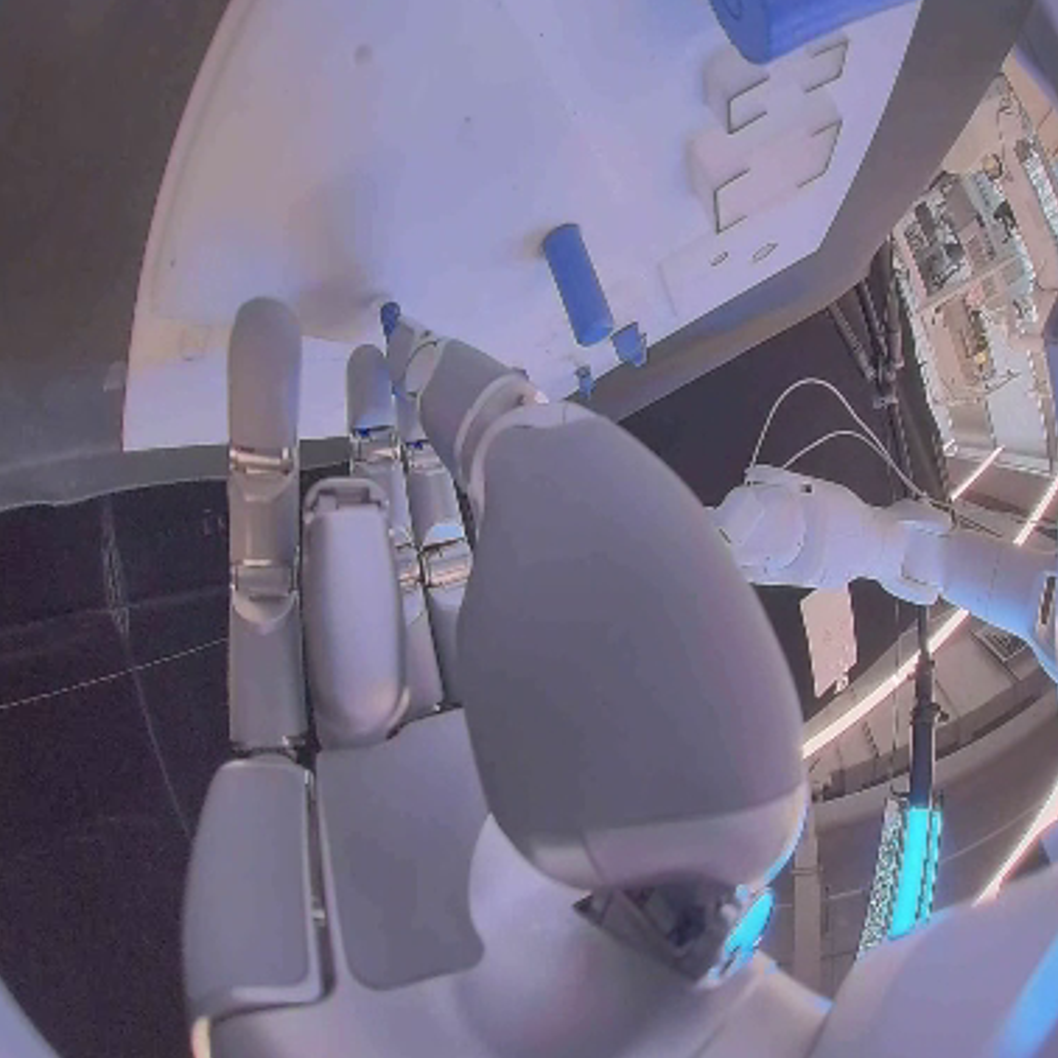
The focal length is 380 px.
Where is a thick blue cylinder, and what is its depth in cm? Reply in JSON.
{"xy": [572, 270], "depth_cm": 13.5}
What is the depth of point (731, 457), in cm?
70.3
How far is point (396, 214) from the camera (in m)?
0.114
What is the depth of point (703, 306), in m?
0.311
